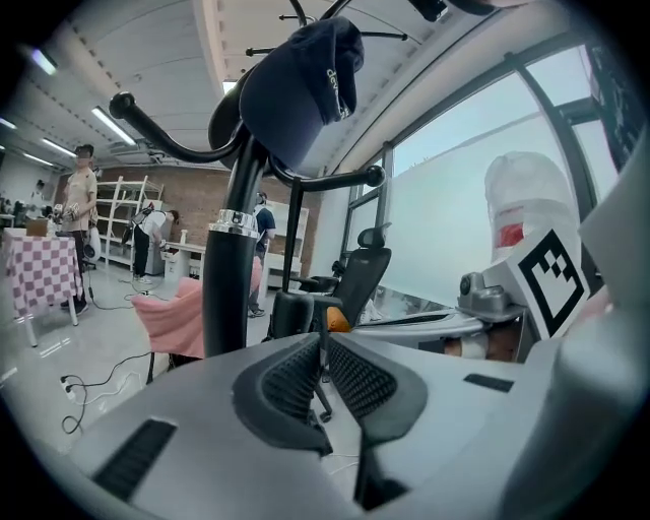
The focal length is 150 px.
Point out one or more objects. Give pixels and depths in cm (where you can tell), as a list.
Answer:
- navy cap [295, 86]
- black coat rack [229, 254]: 12.5 cm

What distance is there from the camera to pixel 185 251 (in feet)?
7.63

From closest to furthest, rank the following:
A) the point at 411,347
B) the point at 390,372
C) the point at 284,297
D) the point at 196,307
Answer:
the point at 390,372
the point at 411,347
the point at 284,297
the point at 196,307

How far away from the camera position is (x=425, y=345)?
0.08 meters

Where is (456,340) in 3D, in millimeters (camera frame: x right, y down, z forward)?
(88, 54, 75)

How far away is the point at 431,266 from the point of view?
3.465 feet

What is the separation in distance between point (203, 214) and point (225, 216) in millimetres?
3610

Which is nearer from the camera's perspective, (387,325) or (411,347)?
(411,347)

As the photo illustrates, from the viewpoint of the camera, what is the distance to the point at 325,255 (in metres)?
2.63

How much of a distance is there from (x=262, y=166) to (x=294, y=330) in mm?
166

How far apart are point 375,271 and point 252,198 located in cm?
79.1

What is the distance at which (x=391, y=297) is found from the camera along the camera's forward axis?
148.0 cm

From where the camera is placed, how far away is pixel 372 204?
1991 mm

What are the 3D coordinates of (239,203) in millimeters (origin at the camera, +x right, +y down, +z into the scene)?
(-81, -53, 131)

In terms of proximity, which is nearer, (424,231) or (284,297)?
(284,297)

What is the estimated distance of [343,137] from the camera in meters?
2.08

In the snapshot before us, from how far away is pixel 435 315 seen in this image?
0.396 ft

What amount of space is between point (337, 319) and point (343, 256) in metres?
1.78
